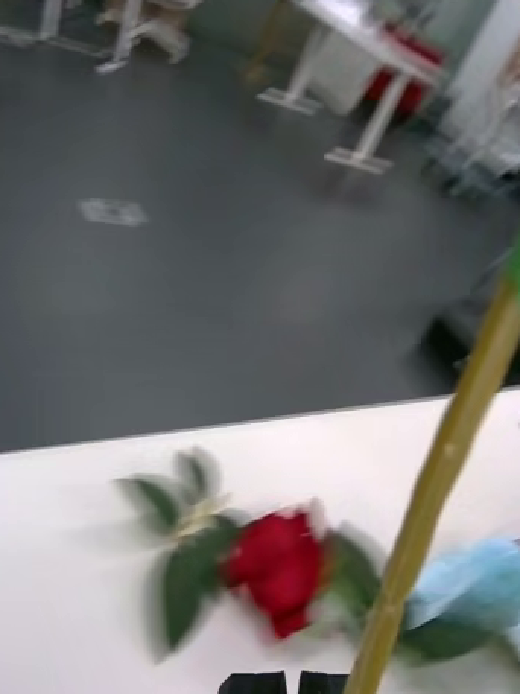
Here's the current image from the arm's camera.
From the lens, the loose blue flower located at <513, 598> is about 0.4 metres away.
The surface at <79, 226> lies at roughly 2.4 metres from the camera.
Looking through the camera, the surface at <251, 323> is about 2.3 metres away.
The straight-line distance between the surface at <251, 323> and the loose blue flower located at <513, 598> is 1.9 metres.
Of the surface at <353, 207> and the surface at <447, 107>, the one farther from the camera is the surface at <447, 107>.
